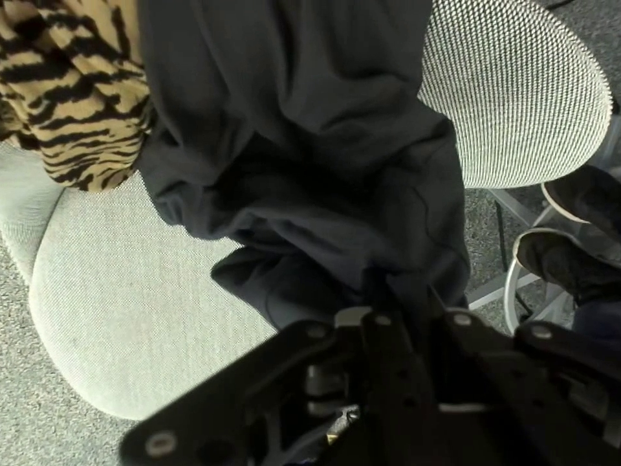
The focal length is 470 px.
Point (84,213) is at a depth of 509mm.
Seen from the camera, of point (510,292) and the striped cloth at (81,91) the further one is point (510,292).
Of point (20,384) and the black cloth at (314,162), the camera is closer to the black cloth at (314,162).
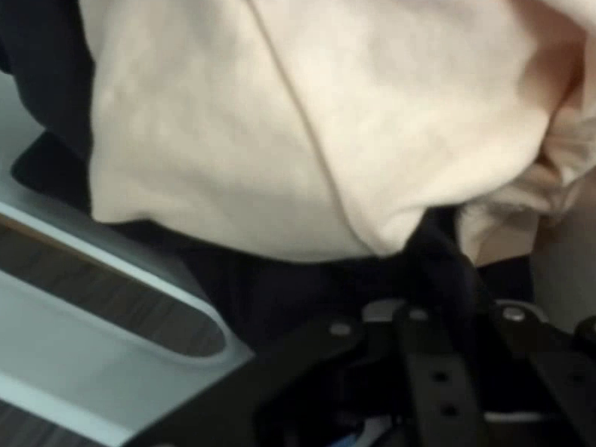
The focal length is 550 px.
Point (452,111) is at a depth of 120mm.
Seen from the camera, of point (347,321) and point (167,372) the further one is point (167,372).
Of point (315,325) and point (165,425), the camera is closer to point (165,425).
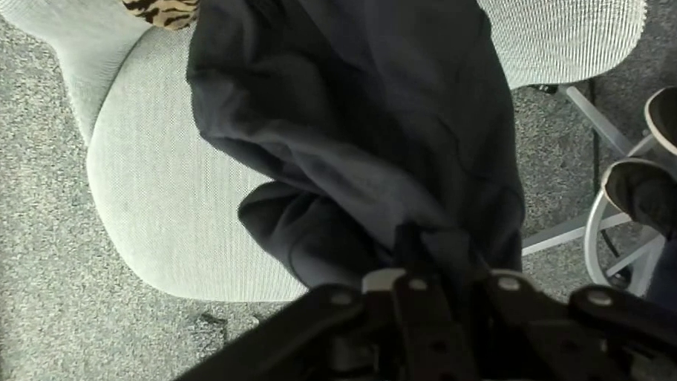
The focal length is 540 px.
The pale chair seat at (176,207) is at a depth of 663mm.
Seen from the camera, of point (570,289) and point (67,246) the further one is point (570,289).
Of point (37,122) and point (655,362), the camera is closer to point (655,362).
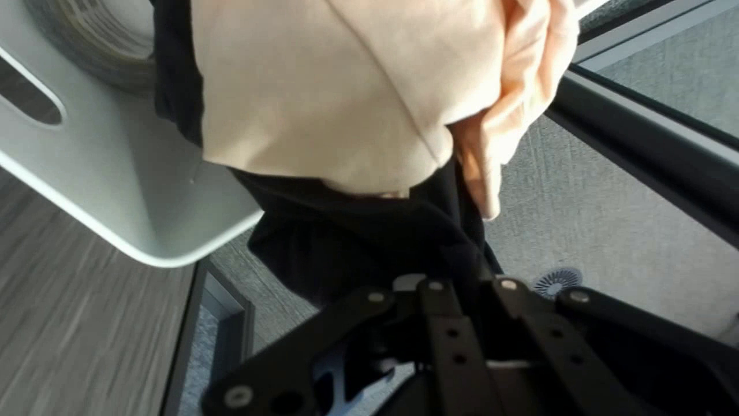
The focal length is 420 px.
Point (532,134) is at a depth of 1209mm.
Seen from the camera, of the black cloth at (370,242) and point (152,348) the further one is point (152,348).
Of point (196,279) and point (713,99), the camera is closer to point (196,279).
